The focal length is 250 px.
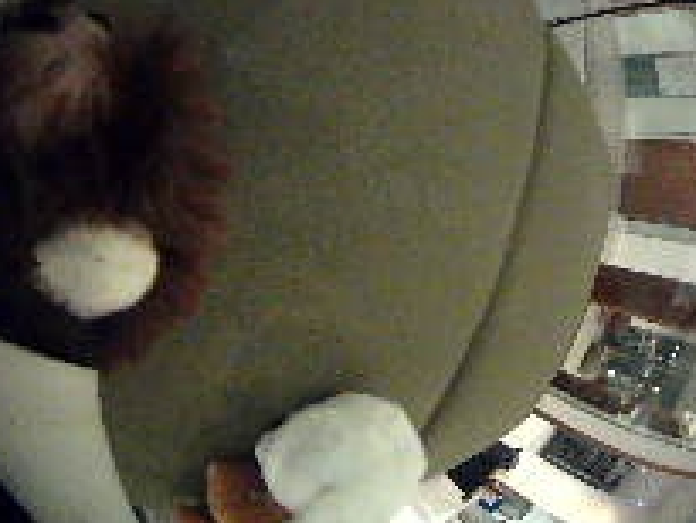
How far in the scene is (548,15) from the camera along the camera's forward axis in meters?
1.380

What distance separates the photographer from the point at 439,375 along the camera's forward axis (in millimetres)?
233

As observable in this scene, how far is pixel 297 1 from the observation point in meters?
0.085

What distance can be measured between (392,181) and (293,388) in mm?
142

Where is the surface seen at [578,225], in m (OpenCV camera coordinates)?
(0.388, -0.037, 0.328)

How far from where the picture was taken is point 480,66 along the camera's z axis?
14.6cm

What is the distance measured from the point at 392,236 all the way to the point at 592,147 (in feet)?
1.570

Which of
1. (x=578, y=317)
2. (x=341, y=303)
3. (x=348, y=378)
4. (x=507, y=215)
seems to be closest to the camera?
(x=341, y=303)

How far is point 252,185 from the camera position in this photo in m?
0.111

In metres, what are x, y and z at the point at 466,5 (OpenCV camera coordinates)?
(0.095, -0.200, 0.122)

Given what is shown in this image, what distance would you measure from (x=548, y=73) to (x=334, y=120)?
298 millimetres

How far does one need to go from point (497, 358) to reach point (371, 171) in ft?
0.949

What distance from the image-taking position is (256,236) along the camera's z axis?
4.70 inches

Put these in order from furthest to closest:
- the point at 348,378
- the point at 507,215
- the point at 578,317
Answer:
the point at 578,317 → the point at 507,215 → the point at 348,378

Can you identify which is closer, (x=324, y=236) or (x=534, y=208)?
(x=324, y=236)

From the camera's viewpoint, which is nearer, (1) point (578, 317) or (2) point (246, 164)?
(2) point (246, 164)

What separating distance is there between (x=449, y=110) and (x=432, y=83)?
2.3 cm

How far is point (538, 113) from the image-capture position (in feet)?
0.648

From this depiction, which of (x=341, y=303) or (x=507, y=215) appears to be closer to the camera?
(x=341, y=303)

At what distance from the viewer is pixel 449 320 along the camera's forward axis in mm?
211

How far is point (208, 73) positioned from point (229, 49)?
15 mm

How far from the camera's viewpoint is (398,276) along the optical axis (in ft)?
0.553

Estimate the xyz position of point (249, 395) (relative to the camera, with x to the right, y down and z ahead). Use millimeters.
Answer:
(-58, 82, 144)
